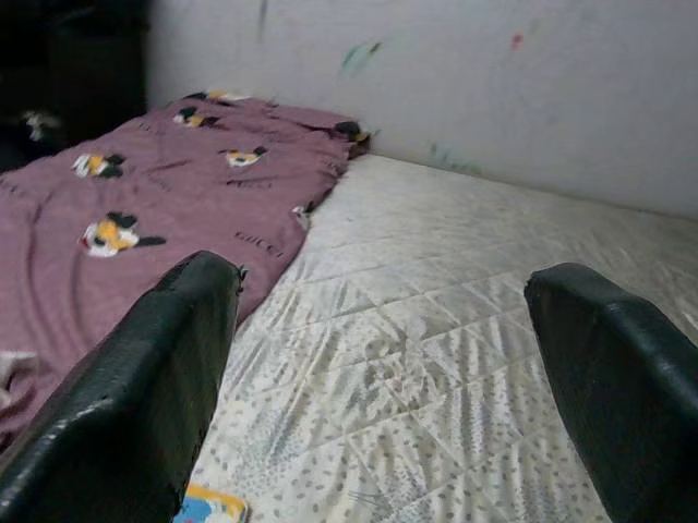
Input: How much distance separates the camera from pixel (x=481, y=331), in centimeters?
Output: Around 71.6 cm.
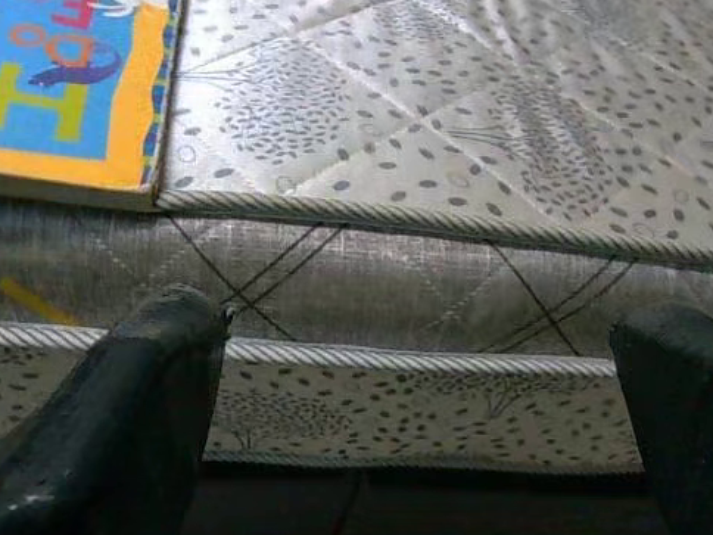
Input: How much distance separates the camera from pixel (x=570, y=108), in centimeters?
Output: Around 36.4 cm.
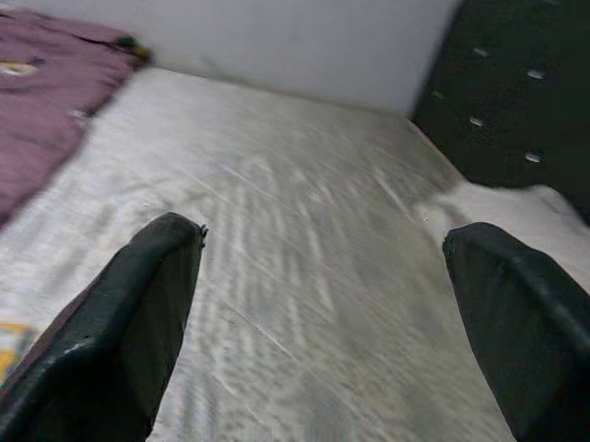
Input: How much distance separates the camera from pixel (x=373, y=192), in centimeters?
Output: Around 100.3 cm.
